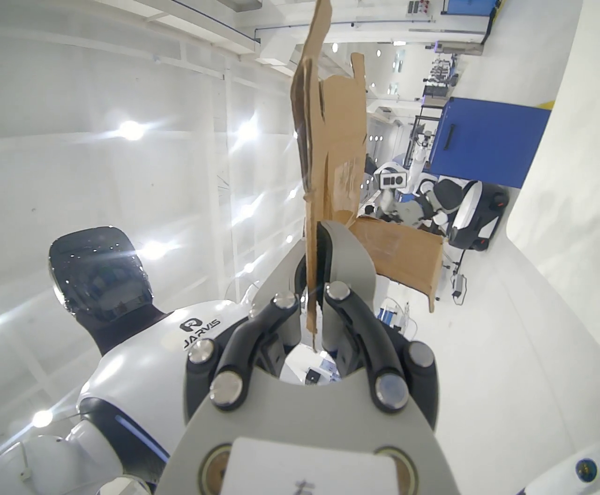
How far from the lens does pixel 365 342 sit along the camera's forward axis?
0.071 metres

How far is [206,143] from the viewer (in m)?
4.451

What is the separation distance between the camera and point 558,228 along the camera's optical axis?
38.6cm

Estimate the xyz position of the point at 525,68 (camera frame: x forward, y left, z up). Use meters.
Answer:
(2.383, -2.479, 1.959)

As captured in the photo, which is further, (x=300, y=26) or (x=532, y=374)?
(x=300, y=26)

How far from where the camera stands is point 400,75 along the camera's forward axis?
6165 millimetres

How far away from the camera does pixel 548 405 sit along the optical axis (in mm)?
933

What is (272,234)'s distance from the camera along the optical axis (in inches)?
248.10

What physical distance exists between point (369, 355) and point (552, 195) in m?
0.603

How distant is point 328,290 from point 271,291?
0.078 ft

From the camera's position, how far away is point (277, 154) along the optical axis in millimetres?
5964

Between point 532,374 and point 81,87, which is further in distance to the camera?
point 81,87

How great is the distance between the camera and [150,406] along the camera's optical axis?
28.0 centimetres

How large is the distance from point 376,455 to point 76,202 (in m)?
4.597

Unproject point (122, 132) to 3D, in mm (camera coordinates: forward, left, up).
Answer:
(3358, 2967, 1694)

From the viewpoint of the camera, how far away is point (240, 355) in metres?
0.067

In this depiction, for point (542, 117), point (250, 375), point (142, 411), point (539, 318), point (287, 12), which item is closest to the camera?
point (250, 375)

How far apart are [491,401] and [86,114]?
17.955 feet

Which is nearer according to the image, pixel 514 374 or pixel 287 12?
pixel 514 374

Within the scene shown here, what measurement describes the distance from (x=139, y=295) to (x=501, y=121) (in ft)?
5.530

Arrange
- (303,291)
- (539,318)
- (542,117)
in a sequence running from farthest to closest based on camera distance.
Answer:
1. (539,318)
2. (542,117)
3. (303,291)

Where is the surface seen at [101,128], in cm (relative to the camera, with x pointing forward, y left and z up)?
(314.2, 313.0, 167.5)

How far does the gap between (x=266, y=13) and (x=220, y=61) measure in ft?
4.497
